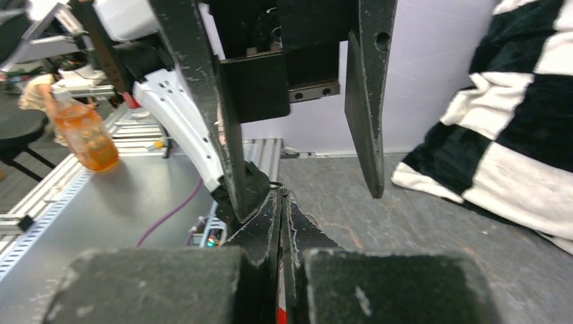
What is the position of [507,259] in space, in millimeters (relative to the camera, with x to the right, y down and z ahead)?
(357, 155, 464)

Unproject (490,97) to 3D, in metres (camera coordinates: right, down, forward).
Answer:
(0.360, -0.115, 0.508)

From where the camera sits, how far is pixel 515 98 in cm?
46.8

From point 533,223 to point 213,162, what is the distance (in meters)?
0.525

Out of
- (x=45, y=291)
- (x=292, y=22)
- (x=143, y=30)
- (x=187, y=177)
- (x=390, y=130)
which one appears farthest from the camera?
(x=390, y=130)

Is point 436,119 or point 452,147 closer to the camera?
point 452,147

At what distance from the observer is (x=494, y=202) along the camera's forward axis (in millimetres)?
513

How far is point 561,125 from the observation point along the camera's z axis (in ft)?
1.390

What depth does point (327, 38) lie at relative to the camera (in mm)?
164

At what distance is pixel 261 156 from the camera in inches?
28.51

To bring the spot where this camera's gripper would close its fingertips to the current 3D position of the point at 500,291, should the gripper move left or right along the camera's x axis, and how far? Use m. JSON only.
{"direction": "right", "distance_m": 0.318}

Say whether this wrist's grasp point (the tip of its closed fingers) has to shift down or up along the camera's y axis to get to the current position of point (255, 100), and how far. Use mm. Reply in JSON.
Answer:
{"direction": "up", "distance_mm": 57}

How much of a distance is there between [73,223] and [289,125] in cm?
52.7

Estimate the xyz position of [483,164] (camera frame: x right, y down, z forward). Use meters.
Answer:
(0.350, 0.002, 0.511)

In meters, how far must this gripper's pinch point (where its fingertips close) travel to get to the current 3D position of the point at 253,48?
0.087

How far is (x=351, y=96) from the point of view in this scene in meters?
0.173

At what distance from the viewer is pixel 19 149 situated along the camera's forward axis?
137.8cm

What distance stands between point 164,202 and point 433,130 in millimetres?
588

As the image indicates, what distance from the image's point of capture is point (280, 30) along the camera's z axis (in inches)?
6.35

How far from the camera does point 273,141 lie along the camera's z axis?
30.52 inches

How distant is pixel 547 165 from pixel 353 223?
312 mm

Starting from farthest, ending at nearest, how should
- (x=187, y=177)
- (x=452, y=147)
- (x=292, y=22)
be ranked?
(x=187, y=177)
(x=452, y=147)
(x=292, y=22)

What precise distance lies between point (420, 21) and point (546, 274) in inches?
19.57

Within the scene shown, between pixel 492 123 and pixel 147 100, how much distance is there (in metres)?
0.567

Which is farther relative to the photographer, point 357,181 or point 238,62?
point 357,181

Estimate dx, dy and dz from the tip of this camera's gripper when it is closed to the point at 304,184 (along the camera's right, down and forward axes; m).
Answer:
(0.044, 0.031, 0.492)

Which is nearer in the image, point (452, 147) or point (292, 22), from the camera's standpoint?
point (292, 22)
